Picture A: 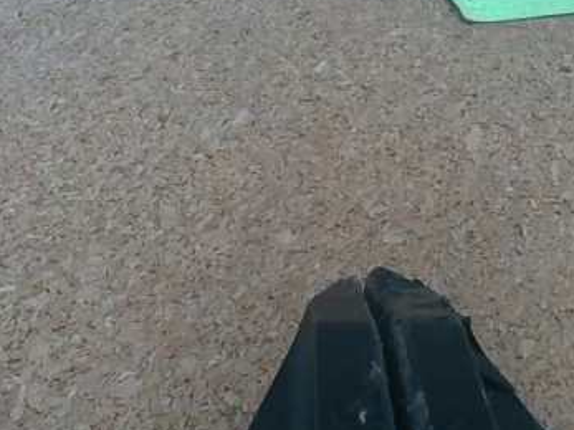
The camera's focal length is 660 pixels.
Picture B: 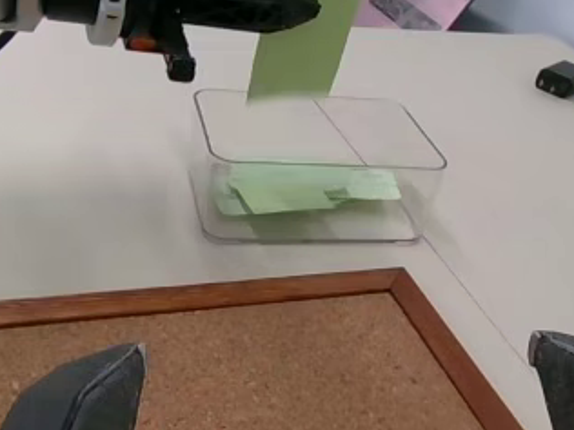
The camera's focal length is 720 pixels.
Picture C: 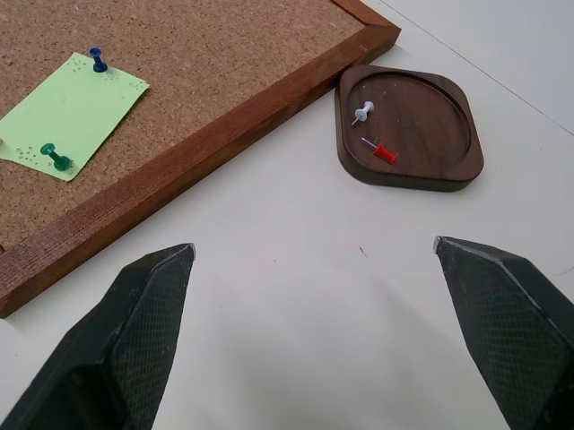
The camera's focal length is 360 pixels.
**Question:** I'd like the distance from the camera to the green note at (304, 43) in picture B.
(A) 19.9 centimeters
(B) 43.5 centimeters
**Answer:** B

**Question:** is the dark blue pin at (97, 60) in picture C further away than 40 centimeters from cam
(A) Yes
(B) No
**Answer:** B

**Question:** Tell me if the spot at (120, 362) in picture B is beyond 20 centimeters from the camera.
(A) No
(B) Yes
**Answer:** A

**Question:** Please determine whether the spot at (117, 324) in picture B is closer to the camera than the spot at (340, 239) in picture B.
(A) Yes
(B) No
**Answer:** A

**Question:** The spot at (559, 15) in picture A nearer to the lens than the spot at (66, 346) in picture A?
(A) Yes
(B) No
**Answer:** B

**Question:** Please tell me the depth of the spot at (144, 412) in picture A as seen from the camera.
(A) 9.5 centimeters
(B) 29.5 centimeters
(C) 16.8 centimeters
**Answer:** A

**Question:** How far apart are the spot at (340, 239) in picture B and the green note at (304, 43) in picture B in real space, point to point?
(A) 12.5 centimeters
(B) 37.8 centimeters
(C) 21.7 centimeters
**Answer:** A

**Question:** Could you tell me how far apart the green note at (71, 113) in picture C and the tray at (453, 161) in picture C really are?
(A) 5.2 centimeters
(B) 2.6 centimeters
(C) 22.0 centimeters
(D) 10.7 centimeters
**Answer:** C

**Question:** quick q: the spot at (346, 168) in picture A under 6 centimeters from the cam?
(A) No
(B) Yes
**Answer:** A

